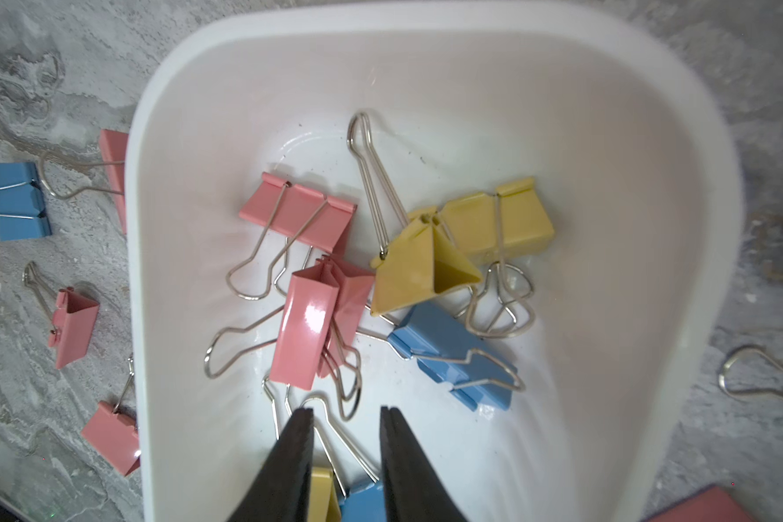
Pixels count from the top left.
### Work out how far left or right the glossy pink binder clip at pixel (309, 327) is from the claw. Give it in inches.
0.7 left

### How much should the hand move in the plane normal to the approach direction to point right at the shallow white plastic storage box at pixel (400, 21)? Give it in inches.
0.5 right, 4.1 up

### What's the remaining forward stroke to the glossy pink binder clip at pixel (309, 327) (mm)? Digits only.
34

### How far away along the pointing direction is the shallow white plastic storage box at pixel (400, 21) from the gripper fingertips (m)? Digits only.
0.027

